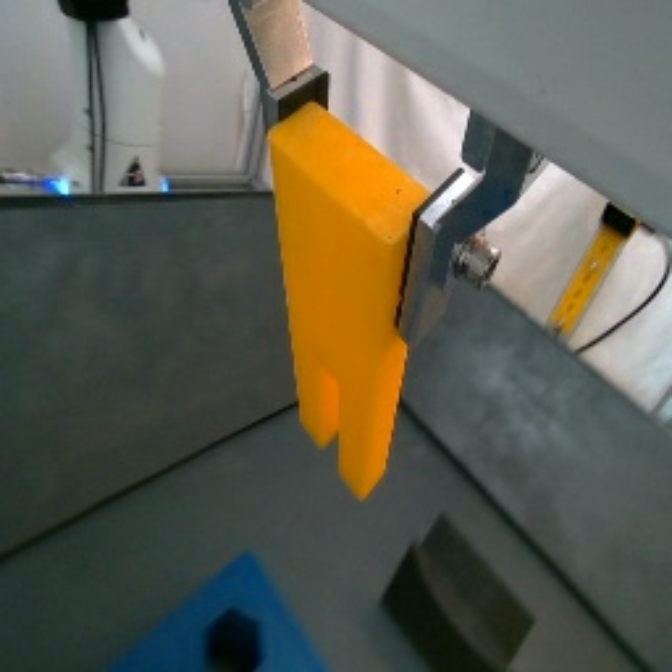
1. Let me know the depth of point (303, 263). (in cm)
14.4 centimeters
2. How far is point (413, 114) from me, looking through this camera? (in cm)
82.1 centimeters
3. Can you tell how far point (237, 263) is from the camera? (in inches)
19.6 inches
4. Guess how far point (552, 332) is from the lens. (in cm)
65.4 centimeters
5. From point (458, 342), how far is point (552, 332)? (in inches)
6.2 inches
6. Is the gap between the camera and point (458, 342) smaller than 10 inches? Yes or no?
no
